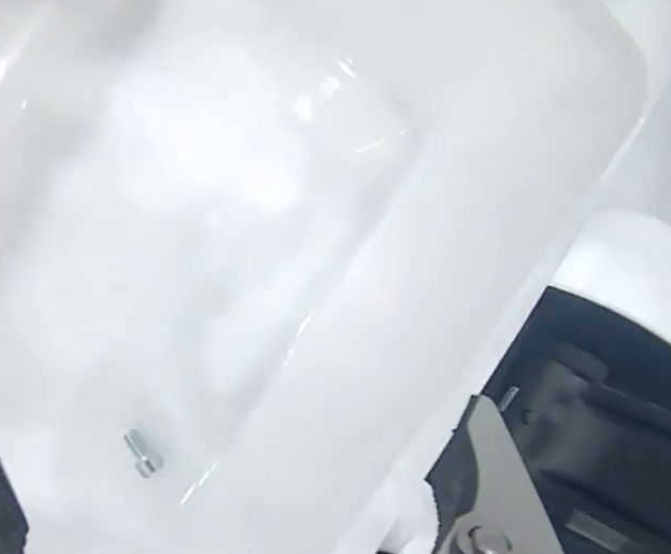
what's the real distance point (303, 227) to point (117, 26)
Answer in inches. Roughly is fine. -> Roughly 5 inches
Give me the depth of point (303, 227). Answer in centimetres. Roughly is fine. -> Roughly 25 centimetres
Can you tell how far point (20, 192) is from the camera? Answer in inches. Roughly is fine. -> Roughly 8 inches
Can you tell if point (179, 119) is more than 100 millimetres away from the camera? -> Yep
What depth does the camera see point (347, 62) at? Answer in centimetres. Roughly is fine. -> Roughly 25 centimetres
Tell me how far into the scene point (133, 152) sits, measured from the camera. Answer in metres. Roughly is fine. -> Roughly 0.22 metres
